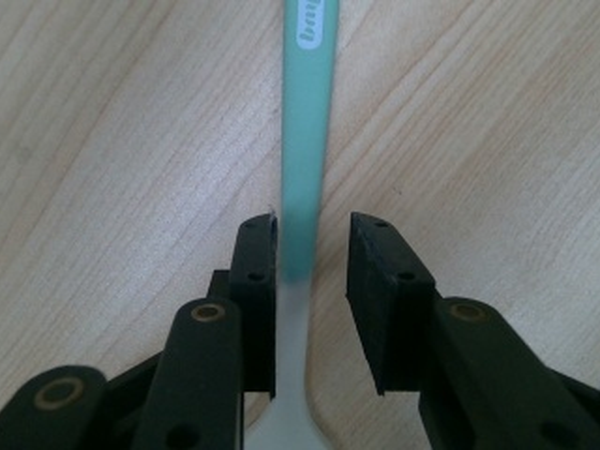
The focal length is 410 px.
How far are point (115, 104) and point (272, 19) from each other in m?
0.054

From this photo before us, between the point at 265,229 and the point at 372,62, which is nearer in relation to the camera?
the point at 265,229

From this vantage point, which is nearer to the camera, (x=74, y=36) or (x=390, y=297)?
(x=390, y=297)

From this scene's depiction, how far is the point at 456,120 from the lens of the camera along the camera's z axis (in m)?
0.120

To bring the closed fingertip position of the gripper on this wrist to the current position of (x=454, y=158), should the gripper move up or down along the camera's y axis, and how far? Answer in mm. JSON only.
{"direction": "up", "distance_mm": 27}

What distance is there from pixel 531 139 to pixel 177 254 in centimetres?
10.9

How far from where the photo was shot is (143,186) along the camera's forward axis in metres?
0.123

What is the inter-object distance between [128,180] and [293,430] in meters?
0.094

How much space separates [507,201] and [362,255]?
0.191ft

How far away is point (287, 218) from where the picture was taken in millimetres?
121

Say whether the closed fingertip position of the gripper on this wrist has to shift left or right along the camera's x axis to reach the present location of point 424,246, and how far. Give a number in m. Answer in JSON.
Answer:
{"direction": "right", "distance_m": 0.036}

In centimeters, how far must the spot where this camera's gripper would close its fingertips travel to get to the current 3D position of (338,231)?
1.5

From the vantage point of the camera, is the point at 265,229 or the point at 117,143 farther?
the point at 117,143

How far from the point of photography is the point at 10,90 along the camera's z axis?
121 millimetres

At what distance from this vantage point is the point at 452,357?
2.53 inches

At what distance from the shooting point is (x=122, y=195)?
0.404 ft

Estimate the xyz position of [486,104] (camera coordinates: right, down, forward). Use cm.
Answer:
(5.3, -3.4, 12.0)

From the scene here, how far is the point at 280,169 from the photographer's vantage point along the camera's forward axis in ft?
0.400

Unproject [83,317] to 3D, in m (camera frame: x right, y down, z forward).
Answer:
(-0.070, 0.030, 0.127)

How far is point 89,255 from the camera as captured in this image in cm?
12.5

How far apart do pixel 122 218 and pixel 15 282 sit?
4.3 centimetres

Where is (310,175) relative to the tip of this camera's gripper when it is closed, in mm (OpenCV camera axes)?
(2, -22, 5)

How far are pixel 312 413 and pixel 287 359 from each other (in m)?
0.020

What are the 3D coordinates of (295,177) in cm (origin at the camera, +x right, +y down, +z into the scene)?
(-0.2, -1.4, 11.9)

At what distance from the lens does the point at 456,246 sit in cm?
12.3
